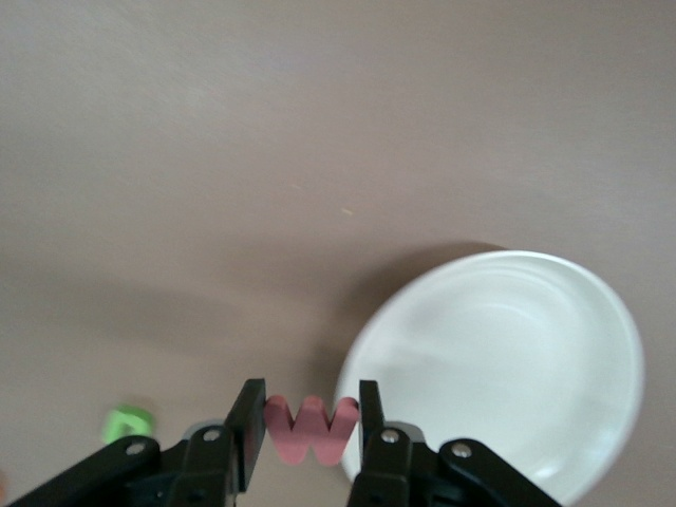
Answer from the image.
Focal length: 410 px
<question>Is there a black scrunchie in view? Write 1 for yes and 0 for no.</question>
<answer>0</answer>
